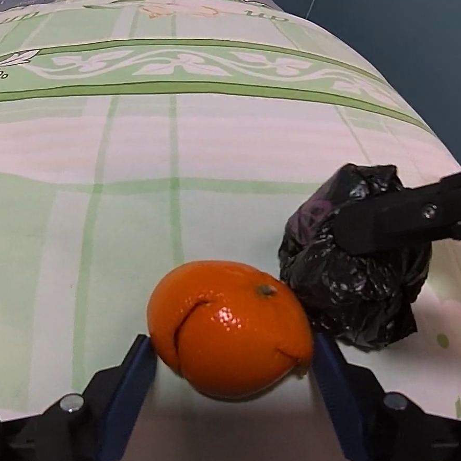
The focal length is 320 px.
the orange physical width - 2 inches
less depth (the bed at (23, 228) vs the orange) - the orange
